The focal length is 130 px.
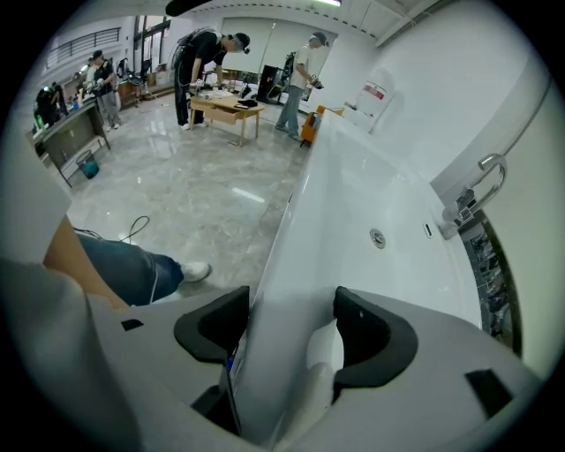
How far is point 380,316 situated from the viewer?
0.049 m

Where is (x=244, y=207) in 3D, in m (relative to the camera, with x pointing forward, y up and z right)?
(1.010, 0.142, -0.339)

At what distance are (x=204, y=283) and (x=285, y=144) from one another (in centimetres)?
186.1

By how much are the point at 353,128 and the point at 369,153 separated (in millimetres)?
159

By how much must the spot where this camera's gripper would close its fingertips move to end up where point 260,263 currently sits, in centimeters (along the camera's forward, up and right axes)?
(72.6, -19.5, -16.4)

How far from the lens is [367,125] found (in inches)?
38.13

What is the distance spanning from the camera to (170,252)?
695mm

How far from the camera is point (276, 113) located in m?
2.432

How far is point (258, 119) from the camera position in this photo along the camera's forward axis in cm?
149.7

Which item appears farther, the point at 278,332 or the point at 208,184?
the point at 208,184

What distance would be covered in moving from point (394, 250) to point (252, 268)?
743 millimetres

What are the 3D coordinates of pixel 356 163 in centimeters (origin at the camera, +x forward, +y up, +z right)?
(44.1, 23.0, 25.7)

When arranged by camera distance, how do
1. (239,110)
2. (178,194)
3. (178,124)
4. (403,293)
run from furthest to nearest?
(178,124) → (239,110) → (178,194) → (403,293)

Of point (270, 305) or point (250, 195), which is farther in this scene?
point (250, 195)

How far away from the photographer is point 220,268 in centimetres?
75.0

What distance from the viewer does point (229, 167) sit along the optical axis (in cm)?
119.3

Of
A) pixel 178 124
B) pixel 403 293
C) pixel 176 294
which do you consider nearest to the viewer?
pixel 403 293

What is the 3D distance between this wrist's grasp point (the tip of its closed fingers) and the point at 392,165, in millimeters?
598

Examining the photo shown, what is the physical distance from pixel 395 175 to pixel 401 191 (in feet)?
0.258

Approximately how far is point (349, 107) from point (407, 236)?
1.359 m

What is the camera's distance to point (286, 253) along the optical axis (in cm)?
9.4

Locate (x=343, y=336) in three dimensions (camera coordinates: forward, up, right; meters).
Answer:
(0.071, -0.076, 0.039)

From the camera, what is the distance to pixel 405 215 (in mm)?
351

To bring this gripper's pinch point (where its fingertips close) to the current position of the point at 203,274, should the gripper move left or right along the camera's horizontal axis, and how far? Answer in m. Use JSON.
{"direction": "left", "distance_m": 0.486}

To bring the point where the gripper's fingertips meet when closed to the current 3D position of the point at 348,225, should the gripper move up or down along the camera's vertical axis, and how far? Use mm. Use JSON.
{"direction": "up", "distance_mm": 52}

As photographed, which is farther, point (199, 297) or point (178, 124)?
point (178, 124)

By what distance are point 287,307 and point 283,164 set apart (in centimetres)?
153.8
